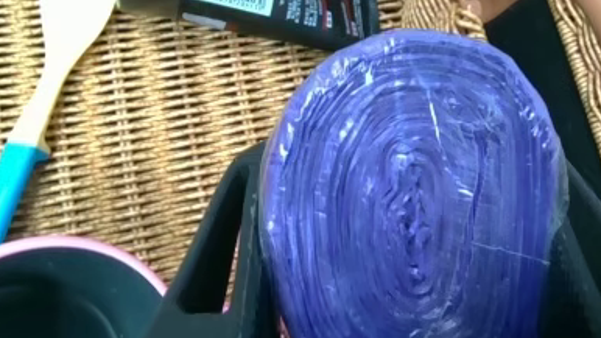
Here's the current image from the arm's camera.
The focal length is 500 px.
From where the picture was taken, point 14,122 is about 25 centimetres away.
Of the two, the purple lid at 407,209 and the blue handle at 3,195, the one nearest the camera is the purple lid.
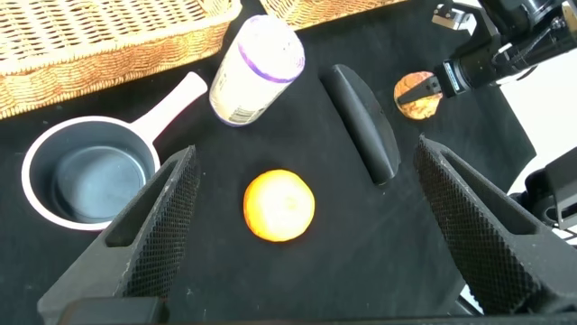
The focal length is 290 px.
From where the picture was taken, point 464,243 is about 9 centimetres away.
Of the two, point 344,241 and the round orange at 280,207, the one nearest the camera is the round orange at 280,207.
